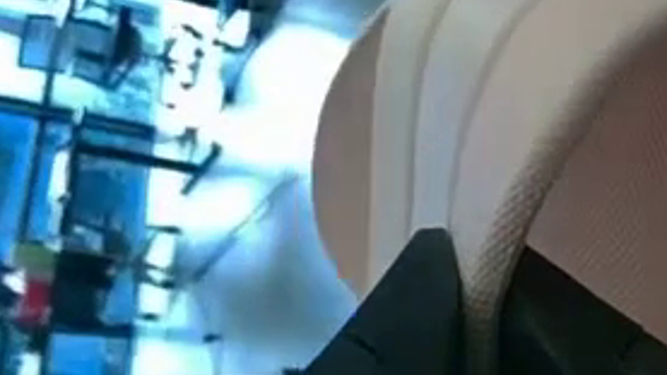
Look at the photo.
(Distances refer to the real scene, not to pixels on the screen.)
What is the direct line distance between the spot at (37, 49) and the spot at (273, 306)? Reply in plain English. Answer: Estimated: 8.5 ft.
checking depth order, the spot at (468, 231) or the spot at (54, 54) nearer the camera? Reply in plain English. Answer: Looks like the spot at (468, 231).
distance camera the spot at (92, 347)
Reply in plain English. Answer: Its depth is about 14.8 ft.
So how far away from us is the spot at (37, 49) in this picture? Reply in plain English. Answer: 16.2 ft from the camera.
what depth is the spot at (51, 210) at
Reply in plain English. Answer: The spot at (51, 210) sits about 15.4 ft away.
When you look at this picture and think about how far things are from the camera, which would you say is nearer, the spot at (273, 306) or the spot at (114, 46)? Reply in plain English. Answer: I'd say the spot at (273, 306).
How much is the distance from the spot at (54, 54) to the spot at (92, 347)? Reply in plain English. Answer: Close to 5.9 ft.
